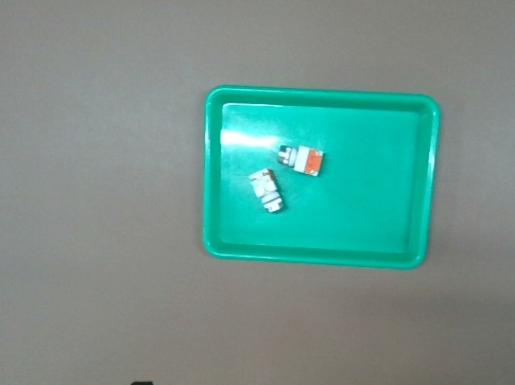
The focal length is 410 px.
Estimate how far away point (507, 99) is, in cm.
59.8
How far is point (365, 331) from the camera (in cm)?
66.8
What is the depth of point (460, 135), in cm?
61.0
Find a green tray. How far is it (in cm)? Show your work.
Position in the image: (360, 213)
Opposite edges: (204, 171), (433, 182)
Span in the image = sqrt((433 - 204)^2 + (182 - 171)^2) = 229 px
Actual span ≈ 33.7 cm
Distance from the camera = focal length * actual span / span in the image = 410 * 33.7 / 229 = 60.3 cm
